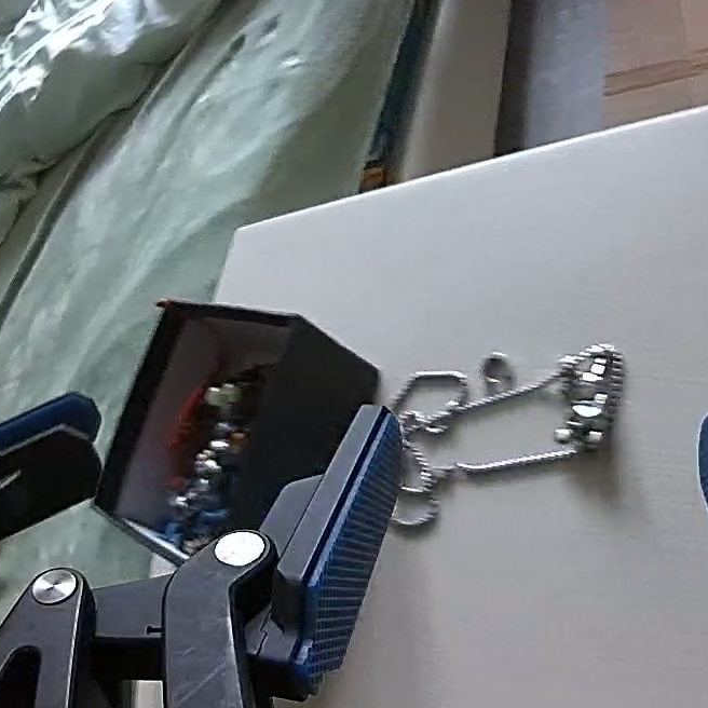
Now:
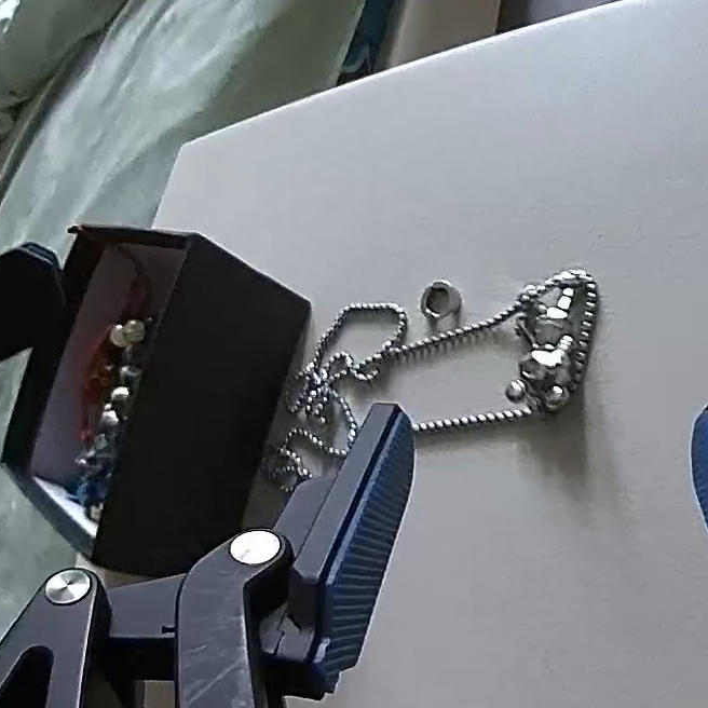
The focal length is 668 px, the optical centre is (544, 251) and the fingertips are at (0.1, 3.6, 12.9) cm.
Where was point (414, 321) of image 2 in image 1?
[475, 385]
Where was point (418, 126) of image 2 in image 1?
[474, 221]
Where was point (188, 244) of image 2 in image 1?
[290, 323]
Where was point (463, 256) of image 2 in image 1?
[515, 331]
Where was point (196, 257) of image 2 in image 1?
[298, 333]
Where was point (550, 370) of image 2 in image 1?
[589, 420]
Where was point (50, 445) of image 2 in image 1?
[138, 489]
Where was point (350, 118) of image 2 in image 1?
[407, 215]
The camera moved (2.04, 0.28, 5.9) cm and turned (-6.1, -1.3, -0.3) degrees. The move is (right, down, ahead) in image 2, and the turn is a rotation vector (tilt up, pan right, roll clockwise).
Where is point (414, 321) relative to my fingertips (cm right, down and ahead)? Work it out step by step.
Match in image 1: (475, 385)
Lens distortion: small
With the camera's turn undone = (475, 385) rotated by (6.1, 1.3, 0.3) degrees = (491, 312)
Parallax in x = 491 - 414 = 77 px
Pixels from centre = 491 - 544 = -53 px
Depth = (focal length * move right - pixels from centre * move ahead) / parallax = (668 * 2.04 - (-53) * 5.9) / 77 = (1362.72 - (-312.7)) / 77 = 1675.42 / 77 = 21.8 cm
Right of the camera = (x - centre x) * depth / focal length = (414 - 544) * 21.8 / 668 = -4.2 cm
Down from the camera = (y - centre y) * depth / focal length = (321 - 251) * 21.8 / 668 = 2.3 cm
From the fingertips = (right, down, depth) - fingertips = (-4.2, 2.3, 21.8) - (0.1, 3.6, 12.9) = (-4.3, -1.3, 8.9) cm
Between the fingers? no
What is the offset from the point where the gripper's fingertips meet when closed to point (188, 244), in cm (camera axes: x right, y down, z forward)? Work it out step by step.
Match in image 1: (290, 323)
Lens distortion: too large to triangulate
Depth ≈ 19.3 cm
Right of the camera ≈ -11.5 cm
Down from the camera ≈ -0.2 cm
From the fingertips = (right, down, depth) - fingertips = (-11.5, -0.2, 19.3) - (0.1, 3.6, 12.9) = (-11.6, -3.8, 6.4) cm
Between the fingers? no
